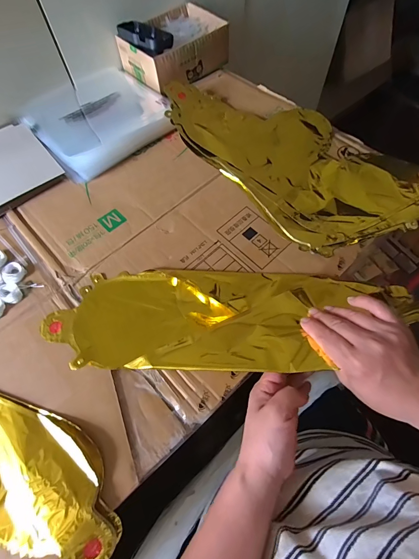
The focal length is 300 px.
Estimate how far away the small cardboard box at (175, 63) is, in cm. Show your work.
Edges: (123, 70), (228, 22)
Actual size ≈ 23.4 cm
Apparent size = √((228 − 123)² + (70 − 22)²) = 115 px
Depth = focal length × actual size ÷ apparent size = 300 × 23.4 ÷ 115 = 61.0 cm
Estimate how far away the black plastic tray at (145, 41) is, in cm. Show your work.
Edges: (117, 25), (171, 48)
Actual size ≈ 10.7 cm
Apparent size = √((171 − 117)² + (48 − 25)²) = 59 px
Depth = focal length × actual size ÷ apparent size = 300 × 10.7 ÷ 59 = 54.4 cm
